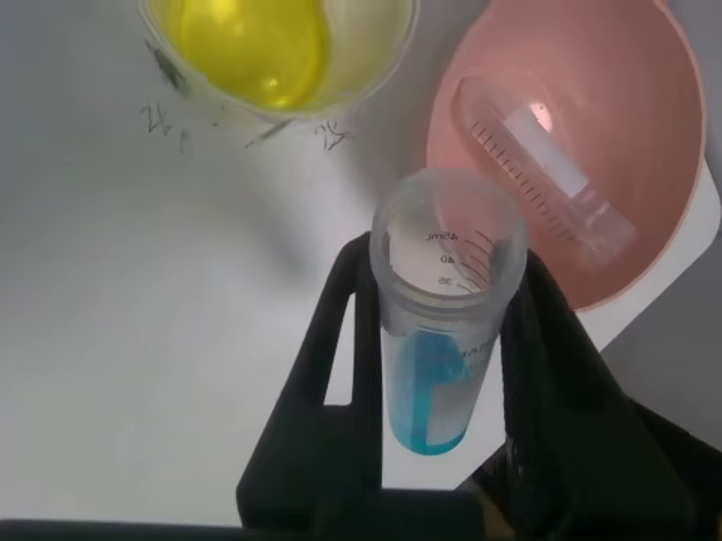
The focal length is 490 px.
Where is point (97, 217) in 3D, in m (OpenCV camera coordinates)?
(-0.119, -0.024, 0.229)

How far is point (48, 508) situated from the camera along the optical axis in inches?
9.95

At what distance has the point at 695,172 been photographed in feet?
0.75

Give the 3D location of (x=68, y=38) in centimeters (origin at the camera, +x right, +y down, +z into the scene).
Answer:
(-12.0, -9.6, 21.0)

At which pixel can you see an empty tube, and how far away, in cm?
(543, 148), 24.4 cm

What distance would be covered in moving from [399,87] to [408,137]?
2.5 centimetres

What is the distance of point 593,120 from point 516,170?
2.12 inches

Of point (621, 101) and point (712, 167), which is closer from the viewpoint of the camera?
point (621, 101)

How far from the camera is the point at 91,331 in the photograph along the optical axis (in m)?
0.24

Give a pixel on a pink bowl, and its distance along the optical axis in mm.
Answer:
(579, 143), 265 mm

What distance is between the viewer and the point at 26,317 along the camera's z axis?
23.0 centimetres

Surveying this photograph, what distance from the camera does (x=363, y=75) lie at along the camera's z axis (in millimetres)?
247

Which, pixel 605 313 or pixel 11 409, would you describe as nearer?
pixel 11 409

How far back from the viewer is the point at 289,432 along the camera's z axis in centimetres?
7.6

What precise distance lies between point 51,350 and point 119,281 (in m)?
0.04

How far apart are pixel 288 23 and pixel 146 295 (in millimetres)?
145

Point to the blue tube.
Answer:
(436, 349)

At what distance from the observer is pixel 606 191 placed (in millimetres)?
263

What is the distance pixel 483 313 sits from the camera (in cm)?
10.0

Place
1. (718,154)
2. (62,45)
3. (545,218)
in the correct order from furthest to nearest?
(718,154) > (545,218) > (62,45)
